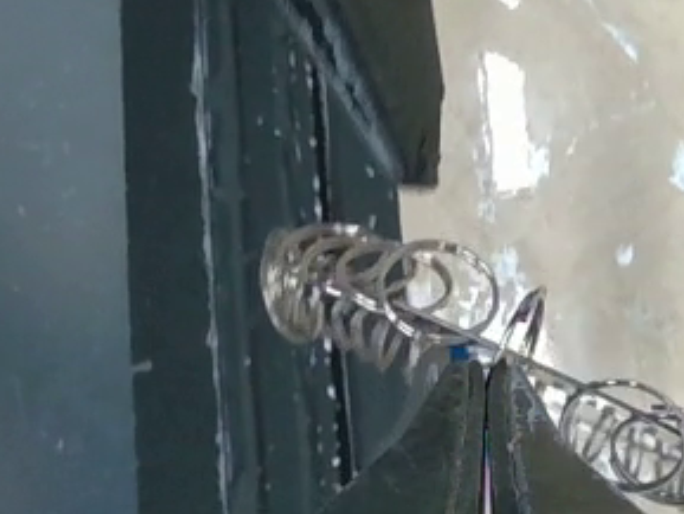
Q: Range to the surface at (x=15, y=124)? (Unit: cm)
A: 55.6 cm
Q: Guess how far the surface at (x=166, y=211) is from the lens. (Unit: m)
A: 0.509 m
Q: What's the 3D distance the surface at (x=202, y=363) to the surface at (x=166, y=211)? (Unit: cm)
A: 8.2 cm
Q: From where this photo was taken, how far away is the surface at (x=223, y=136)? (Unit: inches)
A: 19.7 in
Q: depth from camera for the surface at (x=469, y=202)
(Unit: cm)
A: 44.7 cm
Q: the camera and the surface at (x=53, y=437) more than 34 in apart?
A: No
